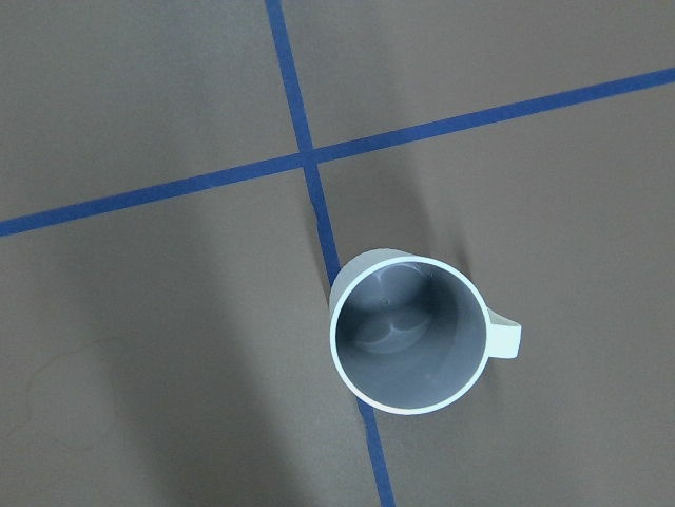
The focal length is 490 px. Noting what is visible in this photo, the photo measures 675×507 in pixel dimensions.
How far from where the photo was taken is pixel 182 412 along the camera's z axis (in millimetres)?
346

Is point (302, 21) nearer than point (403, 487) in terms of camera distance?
Yes

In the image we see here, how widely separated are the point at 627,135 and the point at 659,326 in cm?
14.2

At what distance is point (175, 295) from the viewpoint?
33.9 centimetres

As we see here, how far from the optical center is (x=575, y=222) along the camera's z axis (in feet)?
1.15

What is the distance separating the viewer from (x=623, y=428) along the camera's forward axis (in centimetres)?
36.4

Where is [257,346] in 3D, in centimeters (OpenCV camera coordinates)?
(-5.7, 6.7, 34.5)

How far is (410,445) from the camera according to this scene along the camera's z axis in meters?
0.36

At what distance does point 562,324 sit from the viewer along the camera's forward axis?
355mm

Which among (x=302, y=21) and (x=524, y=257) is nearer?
(x=302, y=21)

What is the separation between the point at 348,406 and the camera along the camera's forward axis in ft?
1.16

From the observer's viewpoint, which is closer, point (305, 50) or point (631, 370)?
point (305, 50)

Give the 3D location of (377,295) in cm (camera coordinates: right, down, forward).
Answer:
(2.7, 3.1, 34.5)

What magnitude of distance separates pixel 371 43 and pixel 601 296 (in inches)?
9.59

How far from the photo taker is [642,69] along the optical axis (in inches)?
13.51

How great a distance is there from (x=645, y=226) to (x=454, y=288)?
17.5 cm

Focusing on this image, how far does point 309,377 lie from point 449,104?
0.22 m

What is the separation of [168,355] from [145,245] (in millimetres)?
78

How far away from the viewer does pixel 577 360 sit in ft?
1.18

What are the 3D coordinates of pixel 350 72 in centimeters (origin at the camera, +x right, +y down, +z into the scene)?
(0.8, -12.2, 33.3)

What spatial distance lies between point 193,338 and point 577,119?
31.1 centimetres
